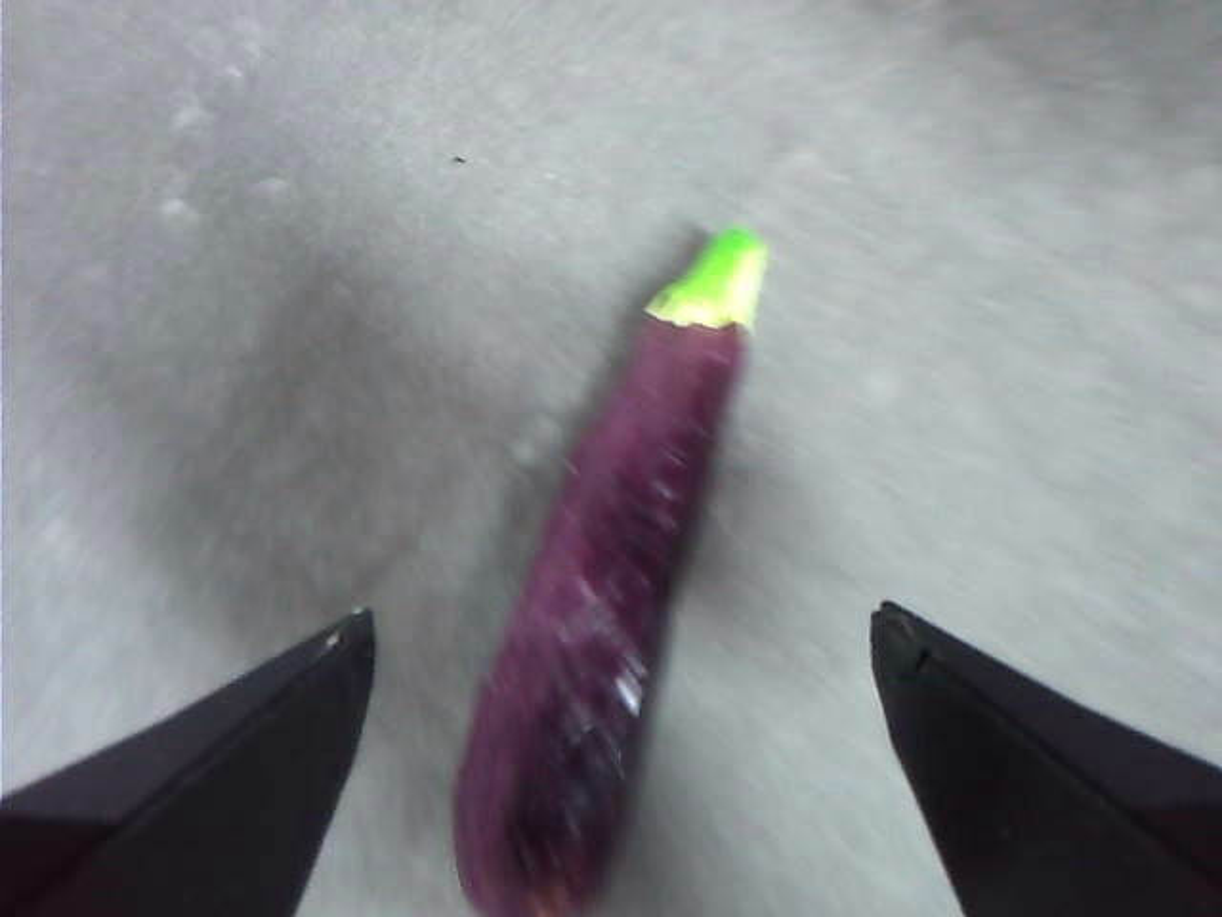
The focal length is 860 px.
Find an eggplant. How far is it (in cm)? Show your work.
Position in the image: (611, 595)
Edges: (535, 552), (674, 588)
Apparent span = √((674 − 535)² + (588 − 552)²) = 144 px
Real span ≈ 3.6 cm
Distance from the camera = focal length × real span / apparent span = 860 × 3.6 / 144 = 21.5 cm
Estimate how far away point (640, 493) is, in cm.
21.3
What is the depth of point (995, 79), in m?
0.26
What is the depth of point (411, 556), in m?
0.25
